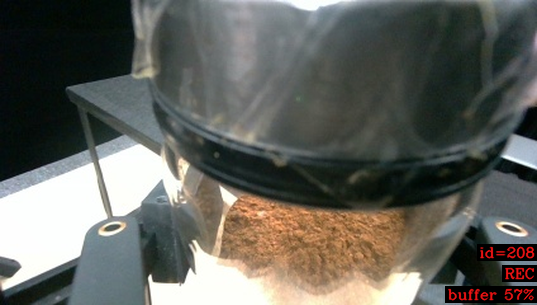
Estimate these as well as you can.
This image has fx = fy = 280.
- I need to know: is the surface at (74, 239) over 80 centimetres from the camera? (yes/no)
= No.
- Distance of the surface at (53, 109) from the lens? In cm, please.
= 50.7
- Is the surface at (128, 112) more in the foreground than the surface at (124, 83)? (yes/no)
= Yes.
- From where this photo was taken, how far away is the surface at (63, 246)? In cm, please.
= 35.4
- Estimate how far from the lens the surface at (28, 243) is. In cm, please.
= 35.1
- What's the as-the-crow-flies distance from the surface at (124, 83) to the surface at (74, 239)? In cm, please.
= 21.7
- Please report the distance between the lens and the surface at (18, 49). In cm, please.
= 45.5
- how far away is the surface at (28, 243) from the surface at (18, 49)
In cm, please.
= 32.3
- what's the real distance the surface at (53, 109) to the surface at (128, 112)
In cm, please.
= 33.3
